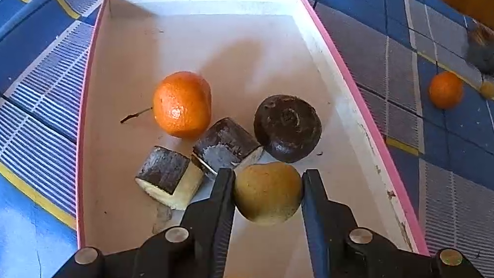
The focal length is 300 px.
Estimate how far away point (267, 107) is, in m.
0.197
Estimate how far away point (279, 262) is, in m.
0.159
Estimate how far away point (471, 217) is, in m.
0.210
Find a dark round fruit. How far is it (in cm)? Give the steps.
Location: (287, 120)
Opposite edges: (259, 105), (314, 148)
Apparent size = √((314 − 259)² + (148 − 105)²) = 70 px
True size ≈ 4.6 cm
Depth = focal length × true size / apparent size = 300 × 4.6 / 70 = 19.7 cm
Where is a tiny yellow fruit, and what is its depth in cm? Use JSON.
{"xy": [488, 90], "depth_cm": 32.4}
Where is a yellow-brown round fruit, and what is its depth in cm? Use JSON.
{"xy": [268, 192], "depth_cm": 10.7}
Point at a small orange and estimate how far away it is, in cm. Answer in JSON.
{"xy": [446, 90], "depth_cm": 26.9}
